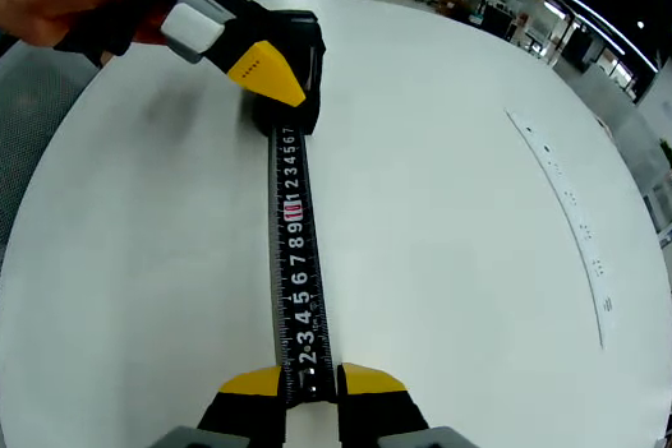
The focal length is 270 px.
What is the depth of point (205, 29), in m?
0.102
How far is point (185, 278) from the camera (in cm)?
14.3
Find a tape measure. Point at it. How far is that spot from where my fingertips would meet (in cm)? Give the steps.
Where the fingertips would meet: at (323, 361), depth: about 12.5 cm
Tape measure: at (308, 375), depth: about 10.6 cm
Forward = object depth - fingertip depth = 10.6 - 12.5 = -1.9 cm
Right of the fingertips: about -0.7 cm
Down from the fingertips: about -0.3 cm
Straight-line distance = sqrt(forward^2 + right^2 + down^2) = sqrt((-1.9)^2 + (-0.7)^2 + (-0.3)^2) = 2.0 cm
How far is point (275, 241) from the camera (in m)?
0.140
